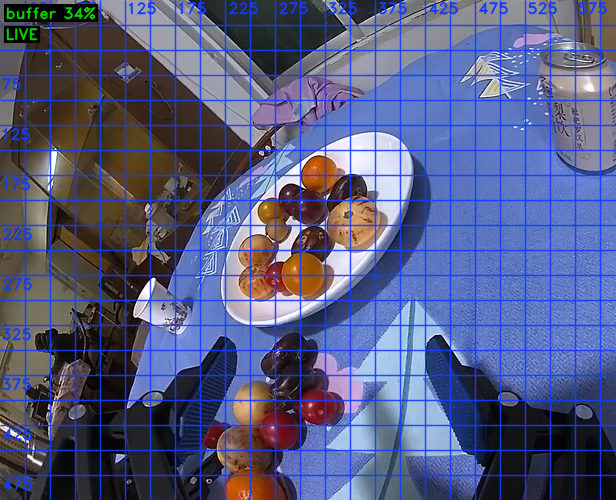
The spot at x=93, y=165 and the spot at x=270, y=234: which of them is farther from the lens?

spot at x=93, y=165

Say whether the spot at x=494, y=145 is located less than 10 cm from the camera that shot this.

No

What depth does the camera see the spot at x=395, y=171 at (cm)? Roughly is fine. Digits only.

27

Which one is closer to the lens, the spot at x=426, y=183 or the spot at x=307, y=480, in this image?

spot at x=307, y=480

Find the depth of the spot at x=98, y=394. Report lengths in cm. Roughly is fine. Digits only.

249

